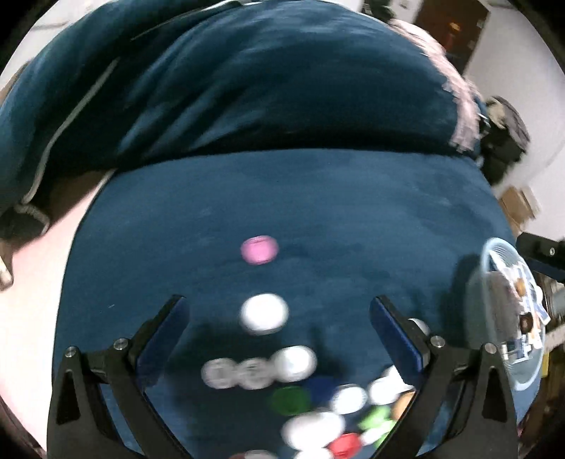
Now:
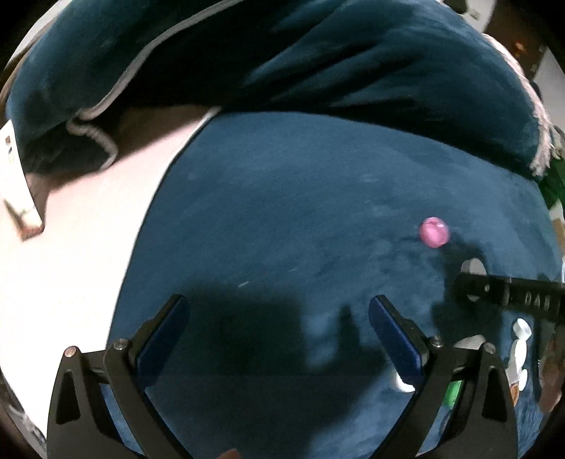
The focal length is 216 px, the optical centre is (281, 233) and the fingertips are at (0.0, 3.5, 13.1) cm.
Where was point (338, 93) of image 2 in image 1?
[190, 138]
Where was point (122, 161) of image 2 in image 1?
[52, 228]
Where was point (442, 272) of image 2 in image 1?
[263, 285]
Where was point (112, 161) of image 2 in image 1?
[47, 229]
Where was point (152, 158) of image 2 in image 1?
[68, 224]
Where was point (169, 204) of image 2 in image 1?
[76, 260]
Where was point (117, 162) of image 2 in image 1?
[49, 229]
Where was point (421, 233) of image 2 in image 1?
[243, 253]
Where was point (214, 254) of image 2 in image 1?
[97, 292]
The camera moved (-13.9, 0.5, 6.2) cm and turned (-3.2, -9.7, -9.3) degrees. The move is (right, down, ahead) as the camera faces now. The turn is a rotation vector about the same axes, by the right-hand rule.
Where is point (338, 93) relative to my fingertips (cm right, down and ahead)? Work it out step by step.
Same point in image 1: (190, 138)
Lens distortion: too large to triangulate
Depth: about 24.1 cm
Right of the camera: about 7.8 cm
Down from the camera: about -19.1 cm
From the fingertips = (right, down, depth) - fingertips = (7.8, -19.1, 24.1) - (0.0, 3.5, 13.1) = (7.8, -22.6, 11.0) cm
Is that point where the fingertips would close? no
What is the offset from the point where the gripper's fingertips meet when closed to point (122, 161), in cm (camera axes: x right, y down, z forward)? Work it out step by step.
Same point in image 1: (52, 228)
Lens distortion: too large to triangulate
Depth: about 19.0 cm
Right of the camera: about -18.4 cm
Down from the camera: about -8.4 cm
From the fingertips = (right, down, depth) - fingertips = (-18.4, -8.4, 19.0) - (0.0, 3.5, 13.1) = (-18.4, -11.9, 5.9) cm
Is that point where the fingertips would close? no
